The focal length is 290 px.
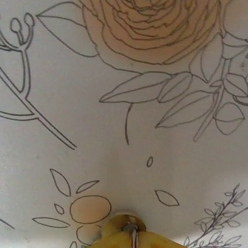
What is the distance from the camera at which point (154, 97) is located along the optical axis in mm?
78

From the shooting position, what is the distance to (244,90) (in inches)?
3.18

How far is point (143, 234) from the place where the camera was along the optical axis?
0.085m

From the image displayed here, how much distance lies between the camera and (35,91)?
0.242 ft

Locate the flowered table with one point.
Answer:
(224, 49)

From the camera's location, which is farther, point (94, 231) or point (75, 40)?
point (94, 231)

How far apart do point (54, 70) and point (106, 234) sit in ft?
0.176

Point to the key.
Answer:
(129, 228)

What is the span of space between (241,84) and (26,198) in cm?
7.0

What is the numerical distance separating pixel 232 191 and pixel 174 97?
39mm

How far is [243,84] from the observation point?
80mm

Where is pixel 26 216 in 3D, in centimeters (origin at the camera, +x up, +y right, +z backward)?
(-2.8, -2.9, -8.6)

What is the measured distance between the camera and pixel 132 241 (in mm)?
81

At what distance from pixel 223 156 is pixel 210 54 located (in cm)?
3.2

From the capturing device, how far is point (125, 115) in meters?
0.079

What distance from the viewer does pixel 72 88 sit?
0.075m

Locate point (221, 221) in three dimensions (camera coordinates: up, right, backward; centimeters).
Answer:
(-3.4, 3.4, -9.7)
